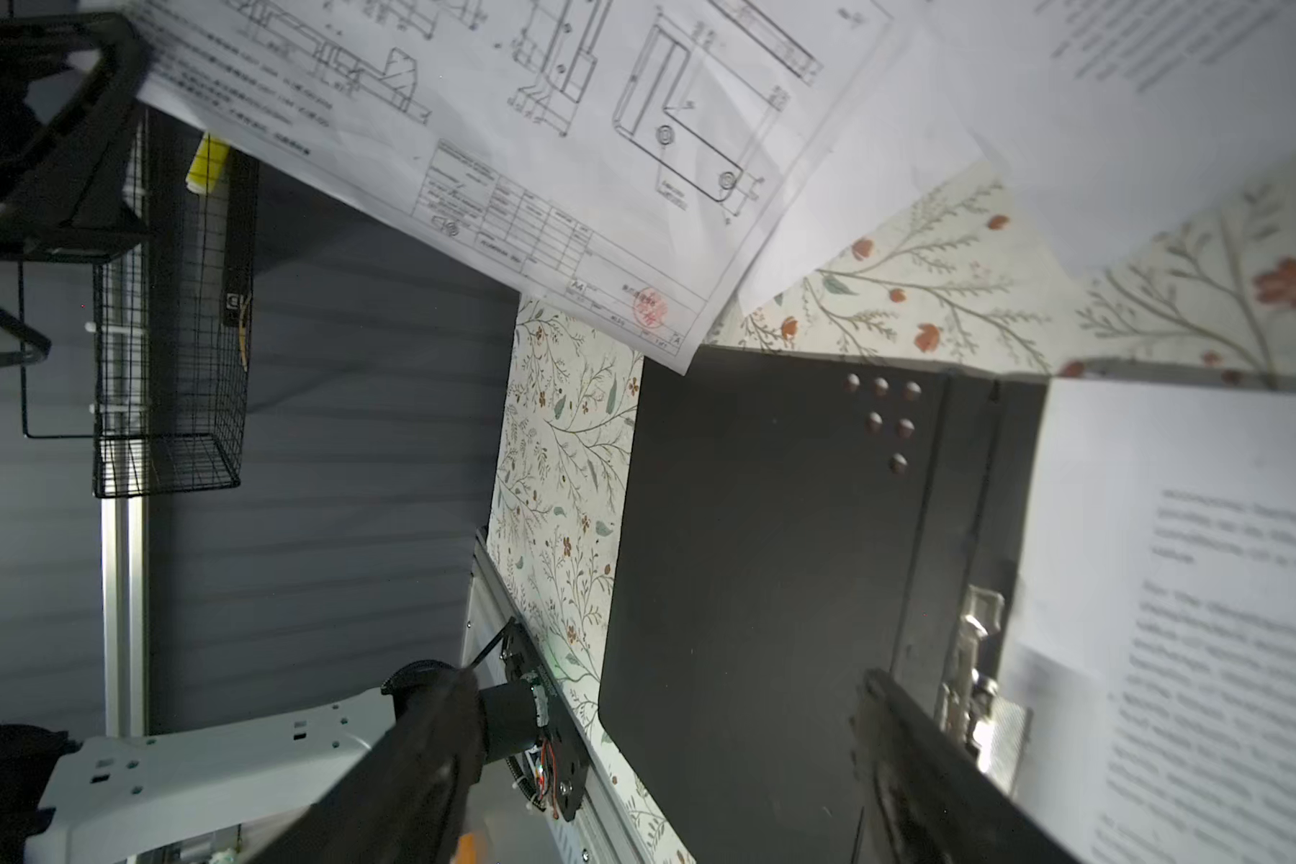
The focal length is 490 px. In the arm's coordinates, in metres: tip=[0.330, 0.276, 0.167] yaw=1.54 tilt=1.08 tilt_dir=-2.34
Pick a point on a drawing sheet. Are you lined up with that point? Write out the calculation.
Drawing sheet: pixel (587, 142)
Where the gripper would land if lowered vertically: (984, 603)
Error right in the image ≈ -0.110 m
Error up in the image ≈ 0.198 m
Image right, in the arm's axes = (cos(yaw), sin(yaw)) = (cos(1.54), sin(1.54)) = (0.031, 1.000)
Image up, in the arm's axes = (-sin(yaw), cos(yaw)) = (-1.000, 0.031)
Move = error right · image right + error up · image up = -0.110 · (0.031, 1.000) + 0.198 · (-1.000, 0.031) = (-0.201, -0.104) m
New position = tip + move = (0.330, 0.276) + (-0.201, -0.104) = (0.129, 0.172) m
Distance to move = √((-0.201)² + (-0.104)²) = 0.226 m
Lined up (within 0.02 m)? 0.226 ≥ 0.02, so no
